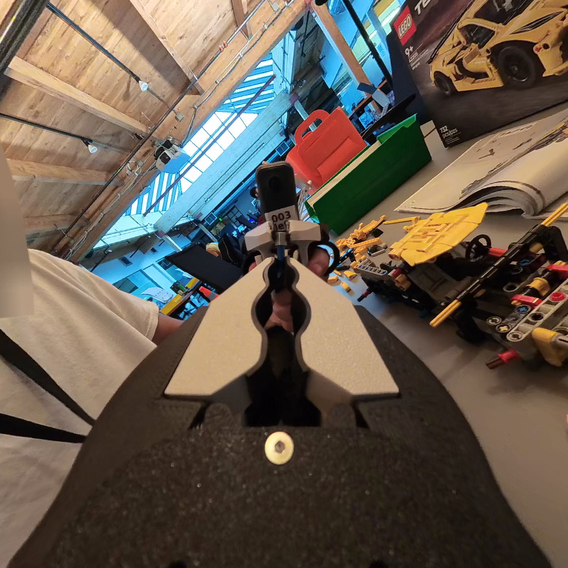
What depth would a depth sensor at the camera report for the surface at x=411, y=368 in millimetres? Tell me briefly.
Roughly 70 millimetres.

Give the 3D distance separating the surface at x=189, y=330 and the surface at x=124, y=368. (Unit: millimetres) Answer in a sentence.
They're about 290 millimetres apart.

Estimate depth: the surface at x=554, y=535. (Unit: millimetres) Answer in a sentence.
The camera is 95 millimetres from the surface at x=554, y=535.

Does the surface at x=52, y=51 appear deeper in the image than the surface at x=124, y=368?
Yes

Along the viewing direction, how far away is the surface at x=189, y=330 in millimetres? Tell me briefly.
Roughly 84 millimetres from the viewpoint.

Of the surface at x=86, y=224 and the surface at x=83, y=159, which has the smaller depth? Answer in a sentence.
I'd say the surface at x=83, y=159.

